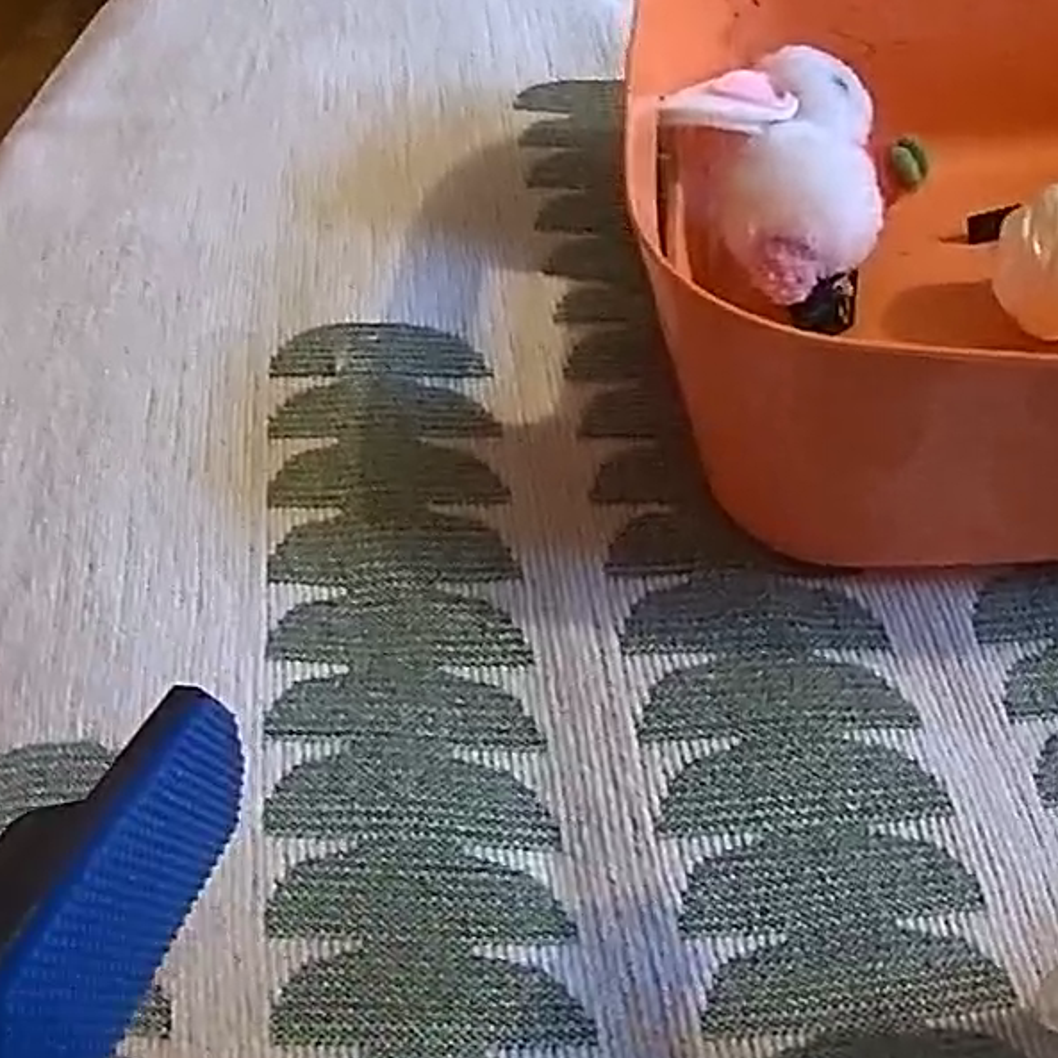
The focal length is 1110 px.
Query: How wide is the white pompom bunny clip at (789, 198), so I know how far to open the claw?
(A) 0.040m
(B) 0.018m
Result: A
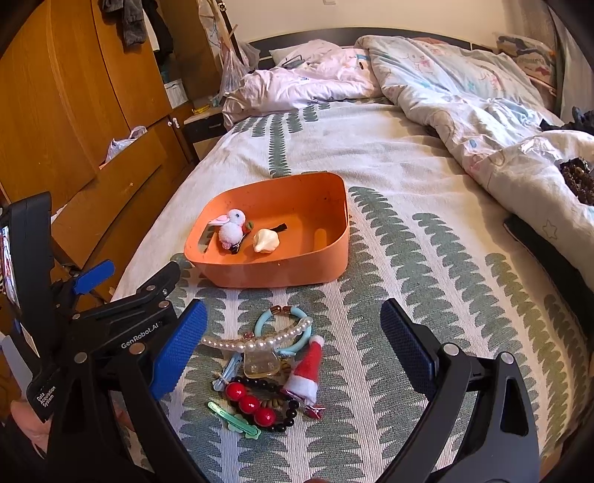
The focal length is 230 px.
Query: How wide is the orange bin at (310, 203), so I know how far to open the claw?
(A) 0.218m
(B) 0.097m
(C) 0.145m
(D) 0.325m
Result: A
